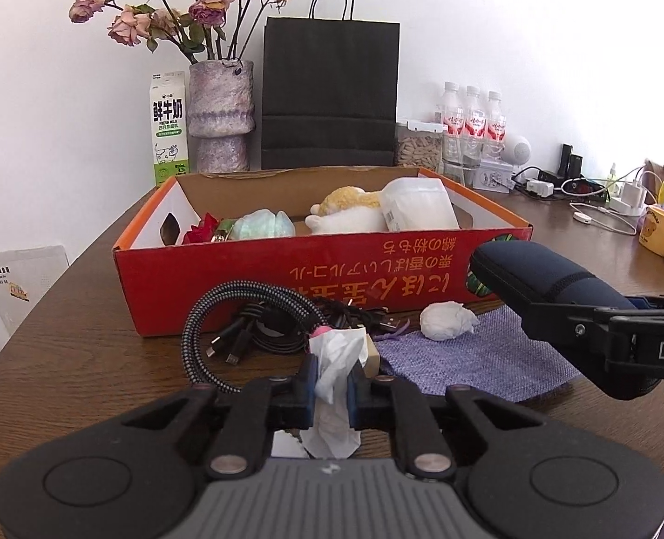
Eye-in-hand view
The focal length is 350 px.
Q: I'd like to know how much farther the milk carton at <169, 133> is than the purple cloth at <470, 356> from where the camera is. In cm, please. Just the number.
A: 37.6
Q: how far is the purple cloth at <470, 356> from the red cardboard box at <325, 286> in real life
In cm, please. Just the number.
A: 10.8
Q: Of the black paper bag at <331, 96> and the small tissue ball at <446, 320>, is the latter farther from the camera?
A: no
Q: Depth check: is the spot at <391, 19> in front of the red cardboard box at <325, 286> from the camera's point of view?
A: no
